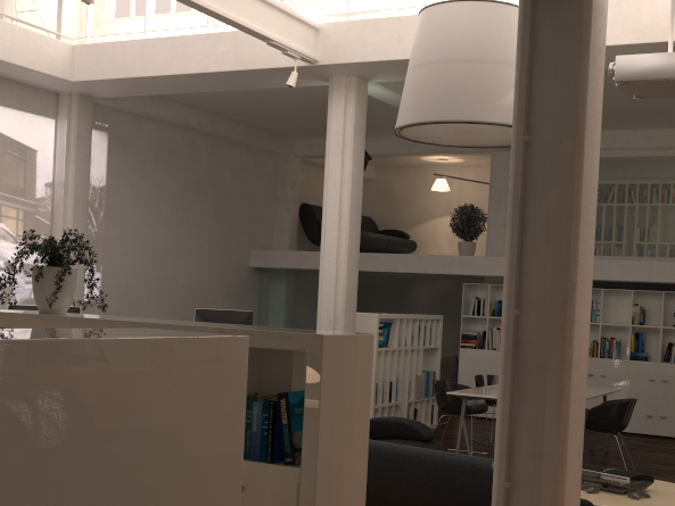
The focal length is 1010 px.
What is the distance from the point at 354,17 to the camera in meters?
13.7

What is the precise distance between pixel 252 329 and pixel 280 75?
356 inches

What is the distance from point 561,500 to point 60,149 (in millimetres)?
11968

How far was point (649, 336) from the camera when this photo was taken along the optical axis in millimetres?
17365

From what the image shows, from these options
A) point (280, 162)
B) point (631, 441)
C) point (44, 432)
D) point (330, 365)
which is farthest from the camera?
point (280, 162)

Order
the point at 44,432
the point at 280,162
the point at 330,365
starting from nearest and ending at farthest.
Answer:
the point at 44,432 → the point at 330,365 → the point at 280,162

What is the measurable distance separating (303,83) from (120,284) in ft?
17.2

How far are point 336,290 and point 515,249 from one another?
7.80 metres

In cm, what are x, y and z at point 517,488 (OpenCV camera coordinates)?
(99, 129, 544)

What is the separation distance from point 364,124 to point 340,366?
903 centimetres

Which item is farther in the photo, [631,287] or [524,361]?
[631,287]

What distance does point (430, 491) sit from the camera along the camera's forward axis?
250 inches

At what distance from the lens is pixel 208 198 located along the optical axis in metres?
19.2

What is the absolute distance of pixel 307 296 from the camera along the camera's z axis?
66.4ft

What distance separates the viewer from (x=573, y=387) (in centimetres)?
541

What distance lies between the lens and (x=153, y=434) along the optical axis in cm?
363

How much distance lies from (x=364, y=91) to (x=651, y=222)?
22.5 feet

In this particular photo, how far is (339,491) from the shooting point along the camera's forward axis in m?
4.90

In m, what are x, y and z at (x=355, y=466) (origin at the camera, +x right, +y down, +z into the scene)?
(0.09, 1.08, 5.04)

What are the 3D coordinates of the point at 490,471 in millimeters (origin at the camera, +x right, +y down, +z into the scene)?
(938, 1344, 6116)

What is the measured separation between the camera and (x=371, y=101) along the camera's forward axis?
16685 millimetres

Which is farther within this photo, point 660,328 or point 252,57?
point 660,328

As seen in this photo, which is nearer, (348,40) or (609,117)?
(348,40)
